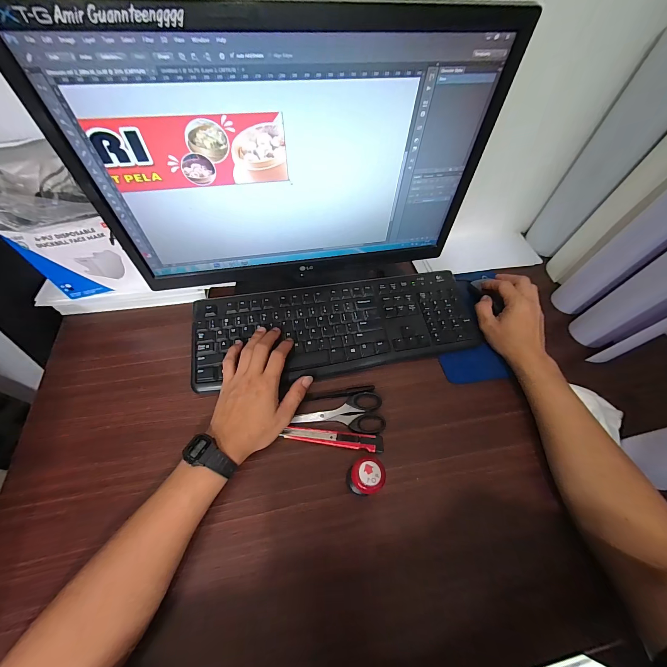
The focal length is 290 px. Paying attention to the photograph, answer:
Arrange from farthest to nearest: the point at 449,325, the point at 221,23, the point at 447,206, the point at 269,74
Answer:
1. the point at 449,325
2. the point at 447,206
3. the point at 269,74
4. the point at 221,23

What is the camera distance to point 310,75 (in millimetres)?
252

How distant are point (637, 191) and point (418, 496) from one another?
0.527 m

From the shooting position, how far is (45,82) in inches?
8.79

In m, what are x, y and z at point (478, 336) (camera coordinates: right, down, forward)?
(0.233, 0.005, 0.459)

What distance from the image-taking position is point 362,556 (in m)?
0.344

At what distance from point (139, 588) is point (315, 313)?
14.02 inches

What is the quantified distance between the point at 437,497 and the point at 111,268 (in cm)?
53.6

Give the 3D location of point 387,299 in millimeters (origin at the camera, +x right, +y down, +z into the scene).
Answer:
(89, -57, 474)

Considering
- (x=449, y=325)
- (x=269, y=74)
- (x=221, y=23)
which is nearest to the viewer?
(x=221, y=23)

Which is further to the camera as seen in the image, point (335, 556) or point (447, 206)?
point (447, 206)

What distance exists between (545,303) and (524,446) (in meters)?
0.302

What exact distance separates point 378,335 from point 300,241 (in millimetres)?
182

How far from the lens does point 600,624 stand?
298 mm

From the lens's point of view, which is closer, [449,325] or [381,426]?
[381,426]

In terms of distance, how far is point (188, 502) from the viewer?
0.961 feet

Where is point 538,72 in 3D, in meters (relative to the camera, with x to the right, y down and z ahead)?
(0.306, -0.390, 0.427)

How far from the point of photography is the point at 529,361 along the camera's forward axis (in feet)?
1.331

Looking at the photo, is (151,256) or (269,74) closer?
(269,74)

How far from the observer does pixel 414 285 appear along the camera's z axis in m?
0.492

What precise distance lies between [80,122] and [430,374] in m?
0.482

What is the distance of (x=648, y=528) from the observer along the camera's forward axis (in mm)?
280

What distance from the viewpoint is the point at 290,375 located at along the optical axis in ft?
1.353
